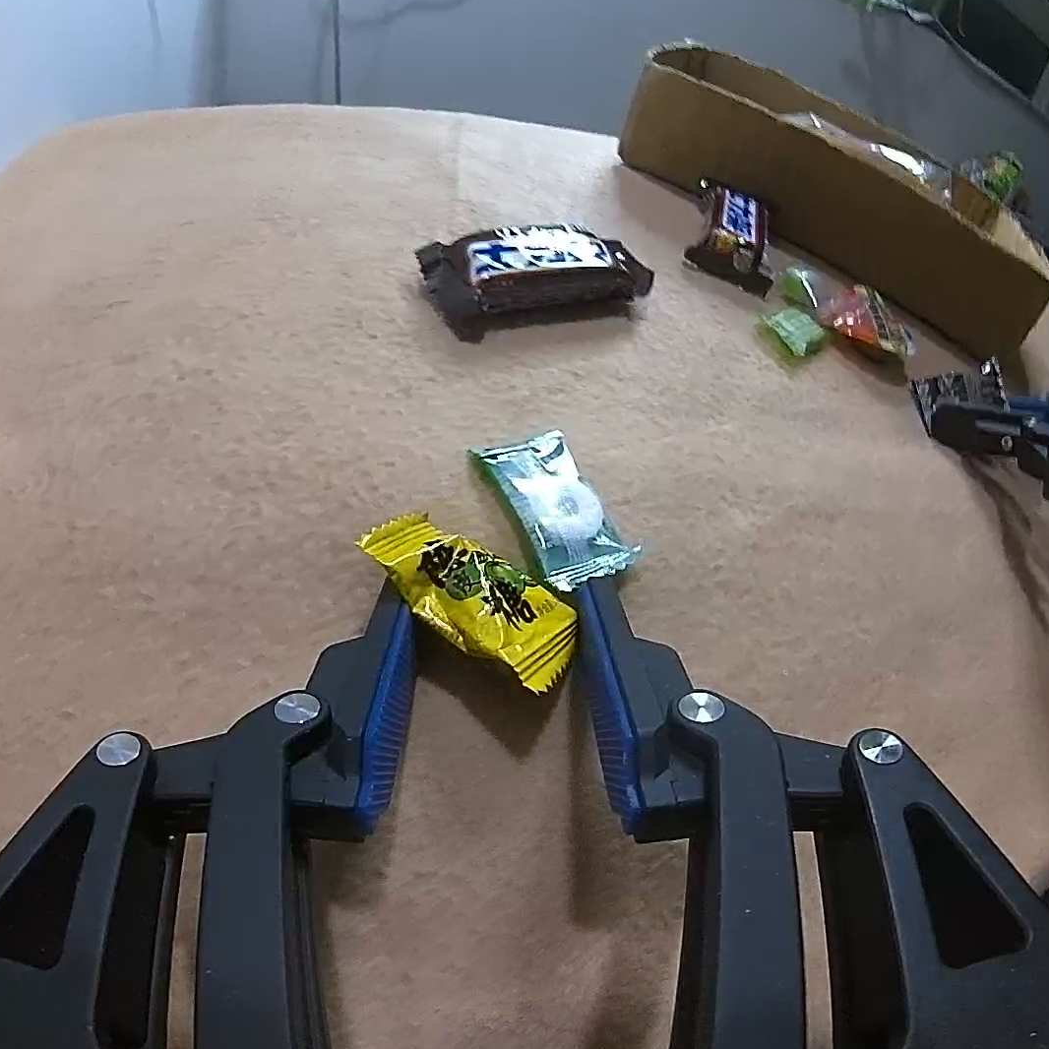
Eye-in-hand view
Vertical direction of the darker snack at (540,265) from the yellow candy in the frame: up
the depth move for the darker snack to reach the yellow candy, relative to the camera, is closer
